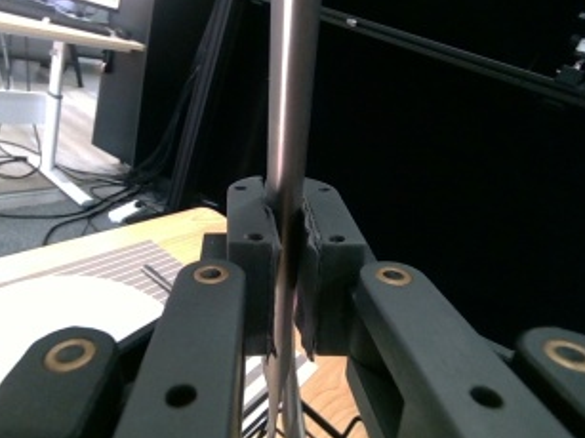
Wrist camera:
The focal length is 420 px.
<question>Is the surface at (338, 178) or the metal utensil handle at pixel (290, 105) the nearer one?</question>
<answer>metal utensil handle at pixel (290, 105)</answer>
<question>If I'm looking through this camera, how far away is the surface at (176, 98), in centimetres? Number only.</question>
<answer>195.9</answer>
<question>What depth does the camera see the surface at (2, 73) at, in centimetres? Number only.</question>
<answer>249.0</answer>
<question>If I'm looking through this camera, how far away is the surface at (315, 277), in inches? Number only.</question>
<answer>3.4</answer>
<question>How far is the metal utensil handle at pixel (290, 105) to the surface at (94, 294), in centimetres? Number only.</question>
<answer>40.2</answer>
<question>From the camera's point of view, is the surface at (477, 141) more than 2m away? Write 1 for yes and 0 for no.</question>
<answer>0</answer>
